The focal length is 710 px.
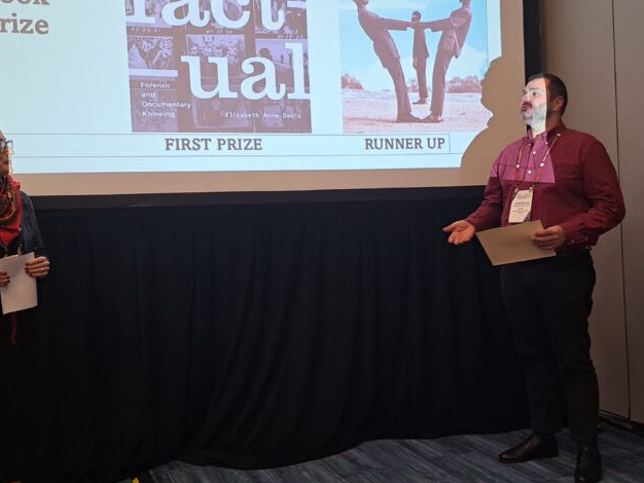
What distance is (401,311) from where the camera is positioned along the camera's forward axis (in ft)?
11.5

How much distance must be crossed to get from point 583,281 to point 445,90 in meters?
1.19

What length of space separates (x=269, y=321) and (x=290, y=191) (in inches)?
24.2

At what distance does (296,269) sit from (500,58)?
4.85 ft

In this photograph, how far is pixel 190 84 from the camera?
10.1ft

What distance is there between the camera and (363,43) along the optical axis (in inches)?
131

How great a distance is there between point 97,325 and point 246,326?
650mm

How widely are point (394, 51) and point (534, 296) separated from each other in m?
1.35

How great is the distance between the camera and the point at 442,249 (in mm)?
3556

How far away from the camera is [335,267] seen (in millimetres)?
3410

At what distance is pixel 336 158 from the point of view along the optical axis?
329 centimetres

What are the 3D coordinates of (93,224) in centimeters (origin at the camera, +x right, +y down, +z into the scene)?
(-98, -7, 305)

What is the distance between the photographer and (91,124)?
2.97m

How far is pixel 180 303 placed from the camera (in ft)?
10.4

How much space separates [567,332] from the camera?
278 cm

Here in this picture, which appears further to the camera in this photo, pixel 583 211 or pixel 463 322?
pixel 463 322

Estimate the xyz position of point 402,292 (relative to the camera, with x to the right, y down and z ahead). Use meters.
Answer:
(0.40, 0.25, 3.52)

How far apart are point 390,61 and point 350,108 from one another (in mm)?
315

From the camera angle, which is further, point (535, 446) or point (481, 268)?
point (481, 268)

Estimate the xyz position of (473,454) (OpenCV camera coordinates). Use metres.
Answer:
(0.68, 0.96, 3.18)
